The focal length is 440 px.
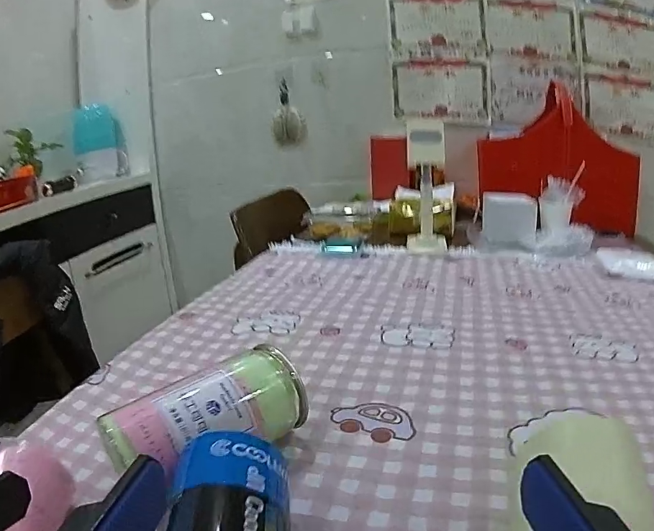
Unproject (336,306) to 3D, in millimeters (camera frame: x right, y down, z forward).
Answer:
(12, 51, 557)

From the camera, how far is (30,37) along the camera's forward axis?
3.896ft

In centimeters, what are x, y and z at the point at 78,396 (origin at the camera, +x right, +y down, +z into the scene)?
(-24.3, 11.8, 37.0)

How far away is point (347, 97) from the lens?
4.090ft

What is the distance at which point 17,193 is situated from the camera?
3.328ft

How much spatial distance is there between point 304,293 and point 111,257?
0.98m

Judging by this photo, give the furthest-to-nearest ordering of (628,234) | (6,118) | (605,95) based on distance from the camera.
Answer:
(6,118), (605,95), (628,234)

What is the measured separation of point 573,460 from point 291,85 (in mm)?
1306

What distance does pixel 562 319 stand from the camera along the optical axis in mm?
480

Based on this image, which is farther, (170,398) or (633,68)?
(633,68)

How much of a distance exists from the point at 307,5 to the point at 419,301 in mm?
1074

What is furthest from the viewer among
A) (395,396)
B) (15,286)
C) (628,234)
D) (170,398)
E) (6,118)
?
(6,118)

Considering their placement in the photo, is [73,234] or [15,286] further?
[73,234]

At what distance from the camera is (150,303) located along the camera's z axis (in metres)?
1.49

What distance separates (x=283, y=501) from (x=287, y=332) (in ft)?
0.97

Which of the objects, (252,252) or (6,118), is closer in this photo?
(252,252)

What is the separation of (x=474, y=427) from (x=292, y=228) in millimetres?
809

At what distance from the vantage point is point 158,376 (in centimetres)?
41.1

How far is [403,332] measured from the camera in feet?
1.54

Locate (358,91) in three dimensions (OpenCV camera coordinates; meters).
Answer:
(0.088, -0.513, 1.231)

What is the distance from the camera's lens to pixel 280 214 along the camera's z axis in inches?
41.53

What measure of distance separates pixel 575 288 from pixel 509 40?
2.749 feet

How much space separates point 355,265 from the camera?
28.16 inches
